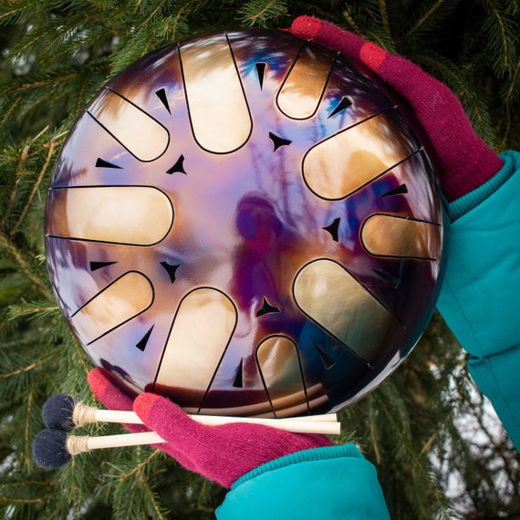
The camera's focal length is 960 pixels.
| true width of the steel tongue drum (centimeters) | 29.4 |
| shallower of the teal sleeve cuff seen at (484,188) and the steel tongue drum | steel tongue drum |
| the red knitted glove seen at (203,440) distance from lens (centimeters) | 70.4 |
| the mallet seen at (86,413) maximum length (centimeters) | 23.1 |
